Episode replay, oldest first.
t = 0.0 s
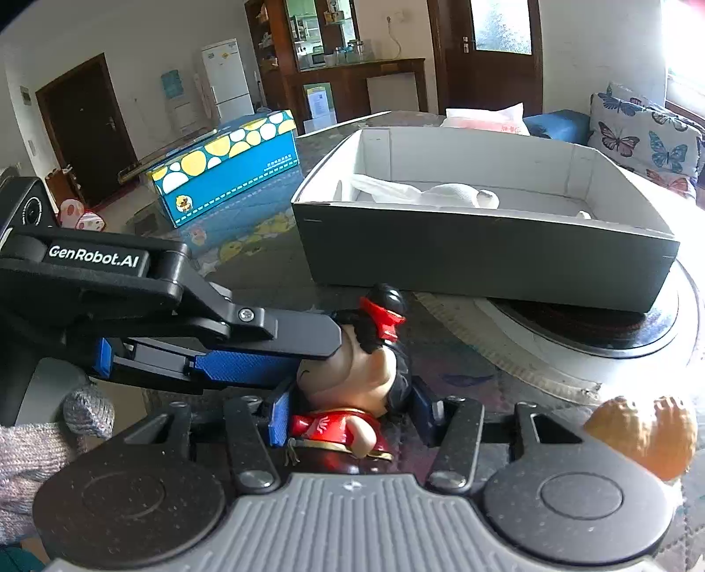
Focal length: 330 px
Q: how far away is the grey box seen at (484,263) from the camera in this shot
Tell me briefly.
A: I'd estimate 20 cm.
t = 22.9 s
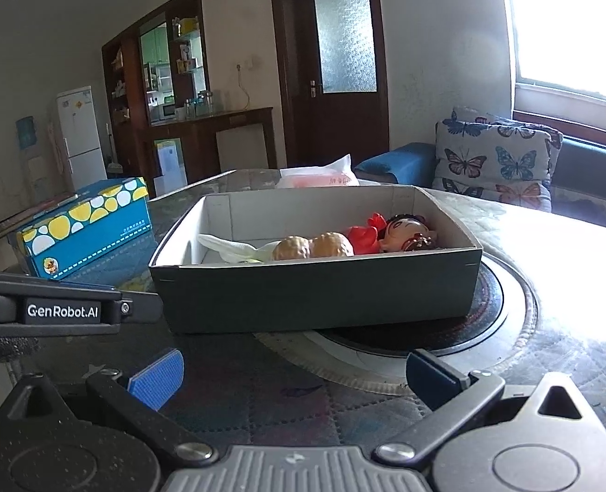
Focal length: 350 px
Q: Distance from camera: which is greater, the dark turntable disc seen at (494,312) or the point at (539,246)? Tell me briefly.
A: It would be the point at (539,246).
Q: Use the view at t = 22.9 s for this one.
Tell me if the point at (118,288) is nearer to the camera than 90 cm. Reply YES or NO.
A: YES
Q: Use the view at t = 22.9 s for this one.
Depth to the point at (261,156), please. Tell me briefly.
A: Approximately 278 cm.
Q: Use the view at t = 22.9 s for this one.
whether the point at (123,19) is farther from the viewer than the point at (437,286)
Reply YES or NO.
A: YES
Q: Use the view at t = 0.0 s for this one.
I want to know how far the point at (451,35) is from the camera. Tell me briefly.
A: That's 175 cm.
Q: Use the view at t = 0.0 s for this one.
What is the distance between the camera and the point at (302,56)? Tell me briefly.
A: Roughly 342 cm from the viewpoint.
